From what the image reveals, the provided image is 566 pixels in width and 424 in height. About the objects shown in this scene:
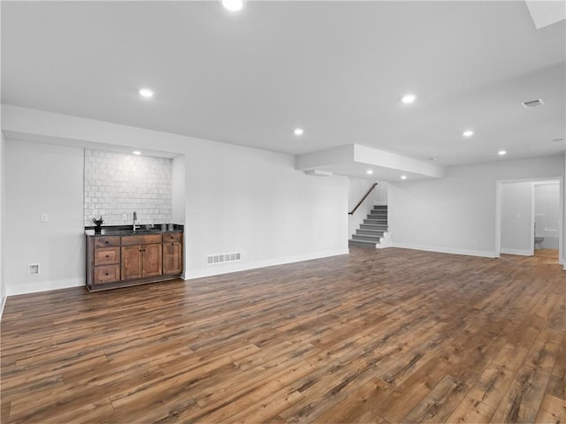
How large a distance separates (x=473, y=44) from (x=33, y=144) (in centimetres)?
580

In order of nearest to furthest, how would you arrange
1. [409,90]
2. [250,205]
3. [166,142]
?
[409,90], [166,142], [250,205]

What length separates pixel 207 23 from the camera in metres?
2.11

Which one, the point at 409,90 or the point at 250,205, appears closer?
the point at 409,90

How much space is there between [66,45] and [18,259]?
3.64 metres

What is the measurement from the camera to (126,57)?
8.49 ft

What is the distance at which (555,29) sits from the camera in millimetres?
2121

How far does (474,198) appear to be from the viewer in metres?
8.38

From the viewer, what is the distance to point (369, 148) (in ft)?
20.2

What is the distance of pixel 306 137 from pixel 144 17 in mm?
3625

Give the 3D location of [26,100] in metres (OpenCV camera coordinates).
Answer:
(-3.13, -1.36, 3.58)

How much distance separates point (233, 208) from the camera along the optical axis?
6117 mm

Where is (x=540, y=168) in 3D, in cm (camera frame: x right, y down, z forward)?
(639, -108, 729)

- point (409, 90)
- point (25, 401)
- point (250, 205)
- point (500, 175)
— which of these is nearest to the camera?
point (25, 401)

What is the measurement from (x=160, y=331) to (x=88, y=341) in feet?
2.13

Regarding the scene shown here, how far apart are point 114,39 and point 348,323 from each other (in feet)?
11.4

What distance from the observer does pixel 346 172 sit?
770 centimetres

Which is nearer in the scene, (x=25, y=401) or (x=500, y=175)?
(x=25, y=401)

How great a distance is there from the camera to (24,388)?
212 cm

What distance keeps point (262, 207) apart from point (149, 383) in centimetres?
468

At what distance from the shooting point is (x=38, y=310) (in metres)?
3.73

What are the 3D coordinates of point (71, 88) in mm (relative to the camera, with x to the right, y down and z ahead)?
(-2338, -1362, 3246)
